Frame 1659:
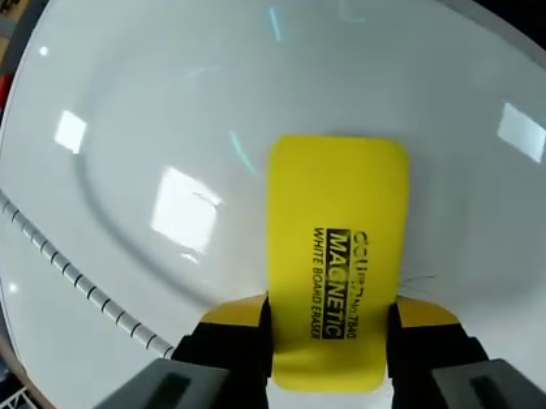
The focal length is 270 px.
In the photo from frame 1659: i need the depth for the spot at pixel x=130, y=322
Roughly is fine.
approximately 15 cm
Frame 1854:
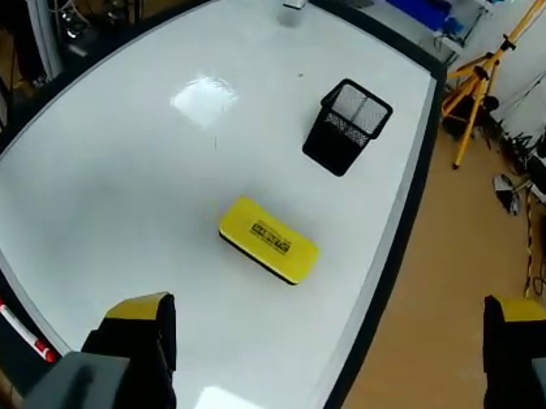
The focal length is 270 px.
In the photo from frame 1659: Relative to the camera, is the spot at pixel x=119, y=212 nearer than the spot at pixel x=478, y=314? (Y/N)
N
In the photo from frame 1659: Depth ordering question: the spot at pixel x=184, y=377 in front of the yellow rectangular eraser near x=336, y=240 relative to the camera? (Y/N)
Y
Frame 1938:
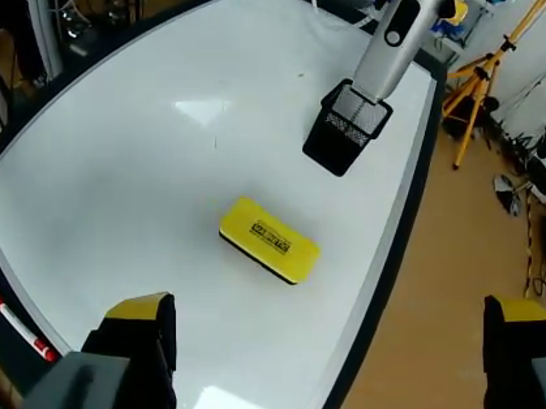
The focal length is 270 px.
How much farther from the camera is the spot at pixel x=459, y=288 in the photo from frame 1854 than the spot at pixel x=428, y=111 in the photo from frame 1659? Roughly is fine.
107 cm
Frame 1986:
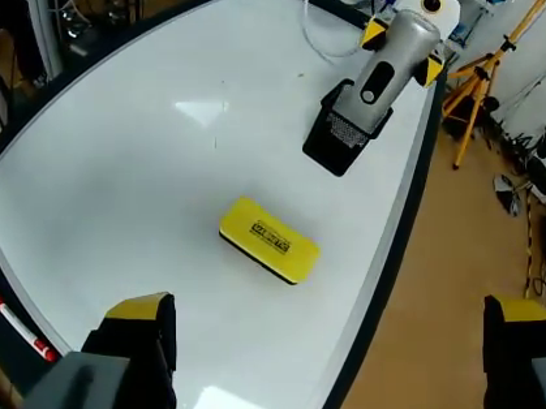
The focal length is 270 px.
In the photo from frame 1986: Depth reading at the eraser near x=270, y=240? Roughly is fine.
approximately 29 cm
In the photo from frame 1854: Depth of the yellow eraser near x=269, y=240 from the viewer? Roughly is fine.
approximately 29 cm
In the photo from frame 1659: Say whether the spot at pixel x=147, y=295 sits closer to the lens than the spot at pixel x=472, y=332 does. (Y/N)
N
